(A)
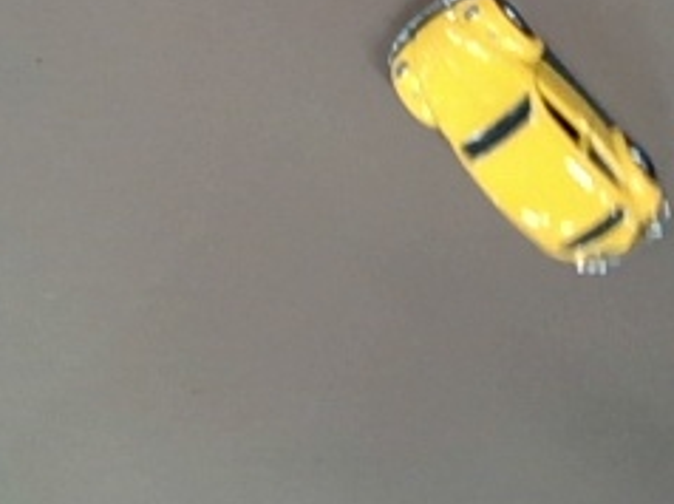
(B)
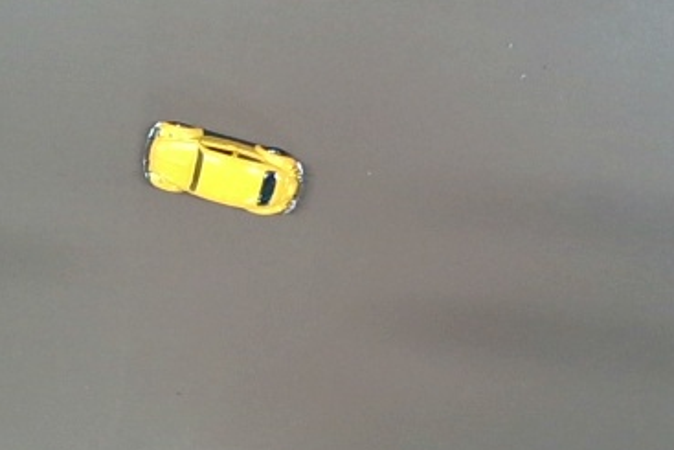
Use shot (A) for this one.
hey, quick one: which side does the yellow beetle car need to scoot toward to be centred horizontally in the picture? left
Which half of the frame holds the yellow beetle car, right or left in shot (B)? left
